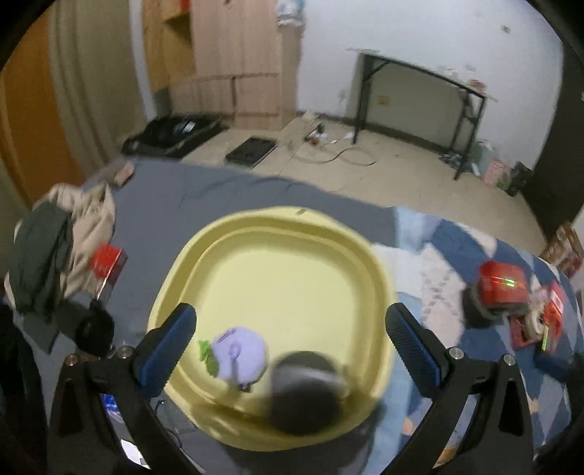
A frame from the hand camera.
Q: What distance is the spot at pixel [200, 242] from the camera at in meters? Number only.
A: 0.26
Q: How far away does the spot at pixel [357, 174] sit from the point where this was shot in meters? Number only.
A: 1.20
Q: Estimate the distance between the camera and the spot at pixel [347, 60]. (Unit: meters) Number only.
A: 1.30
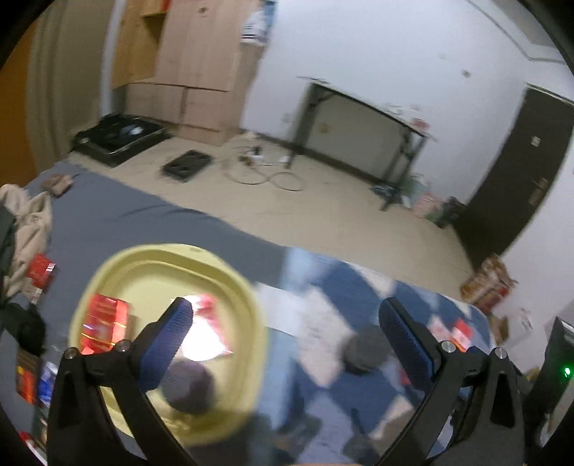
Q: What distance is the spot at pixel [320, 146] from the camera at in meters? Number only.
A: 1.83
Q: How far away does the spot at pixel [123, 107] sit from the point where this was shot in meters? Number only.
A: 1.38
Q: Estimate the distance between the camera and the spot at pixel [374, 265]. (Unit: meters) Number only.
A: 1.16
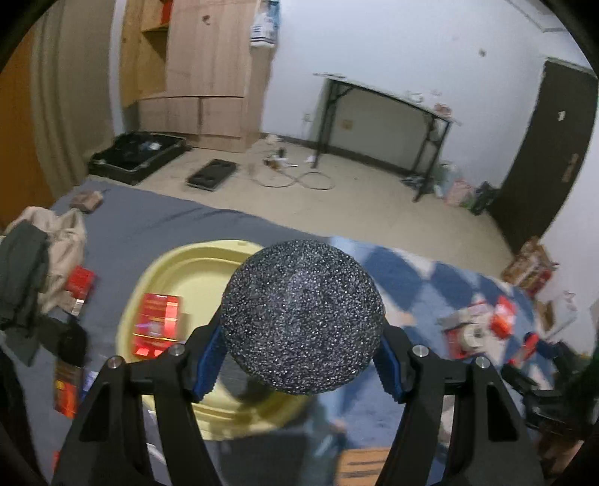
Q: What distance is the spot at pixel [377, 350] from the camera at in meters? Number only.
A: 0.09
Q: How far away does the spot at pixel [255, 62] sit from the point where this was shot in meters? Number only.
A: 1.22
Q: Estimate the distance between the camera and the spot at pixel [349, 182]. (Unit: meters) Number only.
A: 1.56
